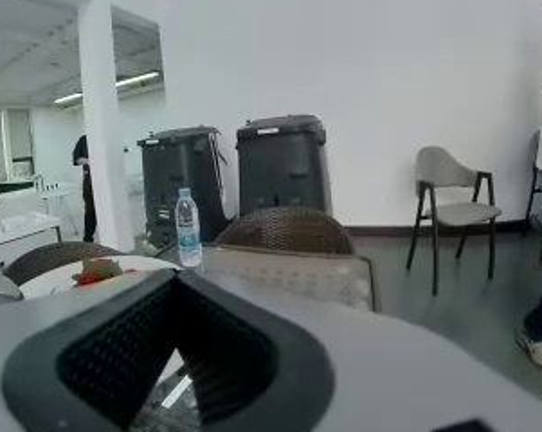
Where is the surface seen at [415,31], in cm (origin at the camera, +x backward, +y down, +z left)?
(-191.4, -137.2, -128.9)

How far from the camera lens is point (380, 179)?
2.413 m

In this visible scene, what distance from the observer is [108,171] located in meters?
1.892

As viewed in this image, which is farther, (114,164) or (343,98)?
(343,98)

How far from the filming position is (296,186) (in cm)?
172.5

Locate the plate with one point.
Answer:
(63, 285)

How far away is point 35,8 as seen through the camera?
1.380m

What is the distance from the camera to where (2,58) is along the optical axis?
196.2 centimetres

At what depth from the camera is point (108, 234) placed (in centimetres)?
208.3

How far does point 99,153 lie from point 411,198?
2636 mm

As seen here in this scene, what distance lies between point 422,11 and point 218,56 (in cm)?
185.8

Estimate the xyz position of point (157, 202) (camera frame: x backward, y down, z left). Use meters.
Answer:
(-1.981, -0.075, 0.852)

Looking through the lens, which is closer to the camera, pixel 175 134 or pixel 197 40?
pixel 175 134

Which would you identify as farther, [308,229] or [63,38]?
[63,38]

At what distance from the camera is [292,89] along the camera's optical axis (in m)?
2.273

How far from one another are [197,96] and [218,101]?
0.800ft

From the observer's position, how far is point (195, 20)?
2154 millimetres

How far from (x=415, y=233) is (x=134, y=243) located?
2.176 m
